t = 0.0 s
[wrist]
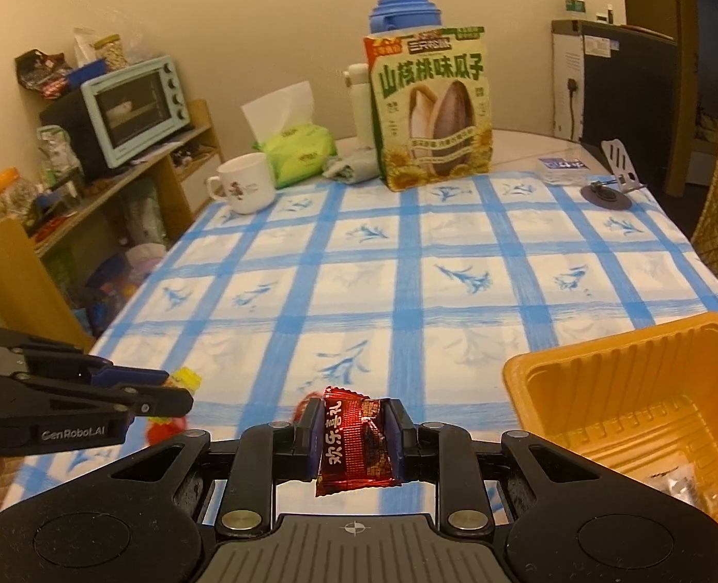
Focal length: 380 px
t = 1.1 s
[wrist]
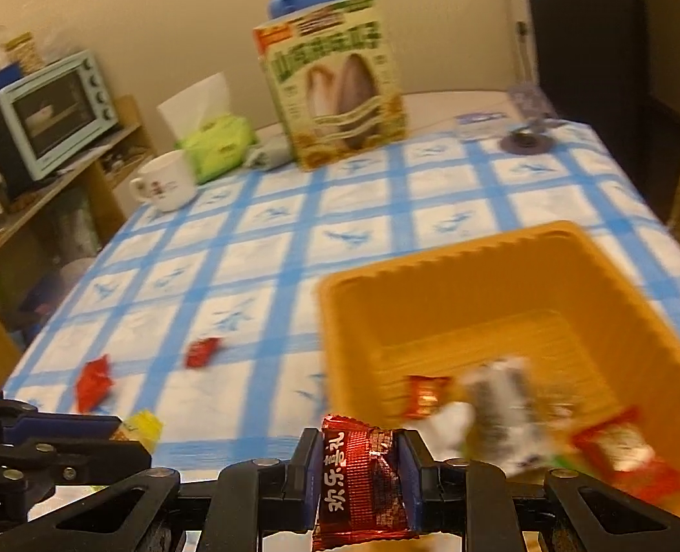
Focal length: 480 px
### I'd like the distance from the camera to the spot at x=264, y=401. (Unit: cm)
around 37.3 centimeters

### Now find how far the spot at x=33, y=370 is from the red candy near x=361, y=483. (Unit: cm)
around 55.4 centimeters

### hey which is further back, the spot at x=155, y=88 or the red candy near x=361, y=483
the spot at x=155, y=88

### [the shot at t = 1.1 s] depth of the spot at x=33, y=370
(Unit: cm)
around 51.2 centimeters

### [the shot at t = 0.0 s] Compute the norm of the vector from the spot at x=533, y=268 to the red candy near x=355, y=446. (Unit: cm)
around 33.6 centimeters

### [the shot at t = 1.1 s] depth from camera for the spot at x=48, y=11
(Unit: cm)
around 124.3 centimeters

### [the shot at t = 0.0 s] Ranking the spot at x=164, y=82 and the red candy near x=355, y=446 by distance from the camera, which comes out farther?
the spot at x=164, y=82

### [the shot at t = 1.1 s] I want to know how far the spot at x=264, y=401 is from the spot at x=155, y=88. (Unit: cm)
around 139.8 centimeters

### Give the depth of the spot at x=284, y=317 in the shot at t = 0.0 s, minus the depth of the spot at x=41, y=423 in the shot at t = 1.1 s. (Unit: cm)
21.7 centimeters

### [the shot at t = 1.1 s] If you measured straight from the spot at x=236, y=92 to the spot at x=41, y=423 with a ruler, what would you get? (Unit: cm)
around 142.5 centimeters

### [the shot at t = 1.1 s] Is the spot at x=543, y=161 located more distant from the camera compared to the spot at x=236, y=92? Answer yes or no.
no

